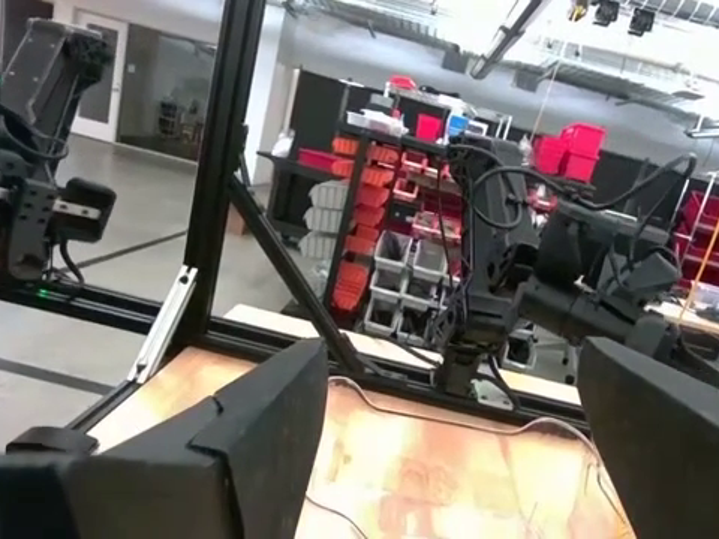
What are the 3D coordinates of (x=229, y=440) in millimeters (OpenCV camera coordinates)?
(-16, 22, 63)

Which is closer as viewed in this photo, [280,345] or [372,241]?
[280,345]

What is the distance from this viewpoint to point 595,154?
2044 millimetres

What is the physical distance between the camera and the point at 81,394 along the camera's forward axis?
179.0 cm

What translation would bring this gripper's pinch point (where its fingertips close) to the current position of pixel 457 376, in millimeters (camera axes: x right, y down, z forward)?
(110, 122, 524)

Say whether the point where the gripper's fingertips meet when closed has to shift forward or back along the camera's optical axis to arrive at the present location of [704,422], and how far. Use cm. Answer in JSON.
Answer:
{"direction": "back", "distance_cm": 4.5}

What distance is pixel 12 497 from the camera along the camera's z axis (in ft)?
0.123

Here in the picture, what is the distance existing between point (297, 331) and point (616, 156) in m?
4.756

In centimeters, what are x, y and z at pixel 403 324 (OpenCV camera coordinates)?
(21.2, 25.7, 227.4)

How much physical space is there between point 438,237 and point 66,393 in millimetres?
1548

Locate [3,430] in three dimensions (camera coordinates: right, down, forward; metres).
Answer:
(-1.064, 0.485, 1.549)

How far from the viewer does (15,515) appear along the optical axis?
3.8cm

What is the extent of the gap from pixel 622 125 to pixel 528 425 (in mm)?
4795

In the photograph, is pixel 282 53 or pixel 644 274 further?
pixel 282 53

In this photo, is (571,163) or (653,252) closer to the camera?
(653,252)

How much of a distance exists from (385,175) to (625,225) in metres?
2.046

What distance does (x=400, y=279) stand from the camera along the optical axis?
2.237 meters

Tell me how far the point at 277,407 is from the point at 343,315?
2575mm

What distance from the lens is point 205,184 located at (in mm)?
596

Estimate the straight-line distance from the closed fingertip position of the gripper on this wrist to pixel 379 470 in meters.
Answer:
0.423

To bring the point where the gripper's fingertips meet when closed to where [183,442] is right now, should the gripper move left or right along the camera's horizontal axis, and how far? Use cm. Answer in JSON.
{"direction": "left", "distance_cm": 4.2}

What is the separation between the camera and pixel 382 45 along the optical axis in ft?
15.687

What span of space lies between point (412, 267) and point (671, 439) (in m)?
2.112

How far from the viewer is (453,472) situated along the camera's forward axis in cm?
50.9

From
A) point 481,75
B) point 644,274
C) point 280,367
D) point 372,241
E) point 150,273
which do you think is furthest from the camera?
point 481,75

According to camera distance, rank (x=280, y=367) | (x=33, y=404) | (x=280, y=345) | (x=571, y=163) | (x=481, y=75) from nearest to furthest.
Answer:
(x=280, y=367) < (x=280, y=345) < (x=33, y=404) < (x=571, y=163) < (x=481, y=75)

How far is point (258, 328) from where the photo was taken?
0.704 meters
